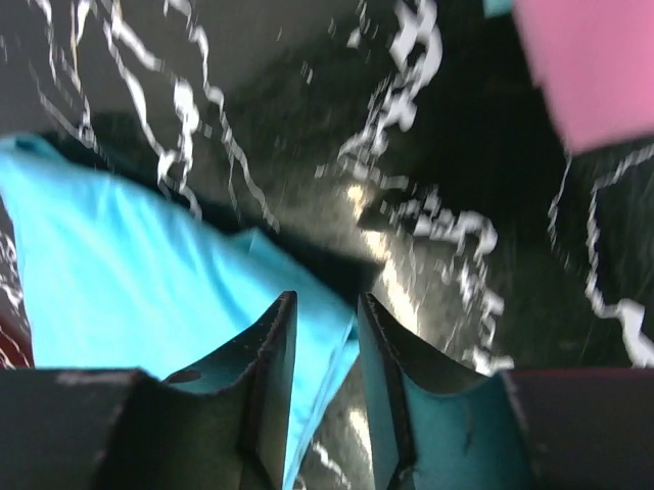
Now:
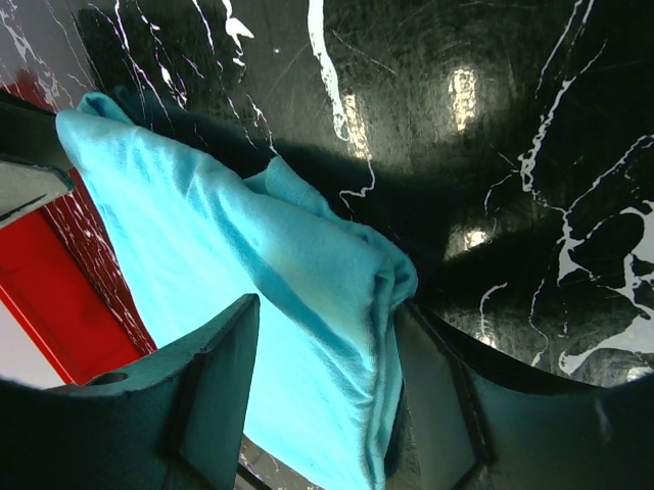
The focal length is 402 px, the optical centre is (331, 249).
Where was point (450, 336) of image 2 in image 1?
on the gripper
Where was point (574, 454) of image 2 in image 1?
on the gripper
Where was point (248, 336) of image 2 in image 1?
on the gripper
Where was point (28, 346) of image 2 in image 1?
out of view
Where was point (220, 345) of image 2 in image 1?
on the gripper
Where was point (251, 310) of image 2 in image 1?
on the gripper
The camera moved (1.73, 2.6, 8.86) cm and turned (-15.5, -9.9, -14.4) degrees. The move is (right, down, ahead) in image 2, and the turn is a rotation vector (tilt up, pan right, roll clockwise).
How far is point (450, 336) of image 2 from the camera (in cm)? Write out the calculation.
Match in image 1: it moves with the camera, so can't triangulate
Depth ≈ 9.9 cm
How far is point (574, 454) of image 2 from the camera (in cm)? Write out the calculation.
Match in image 1: it moves with the camera, so can't triangulate
Depth ≈ 4.7 cm
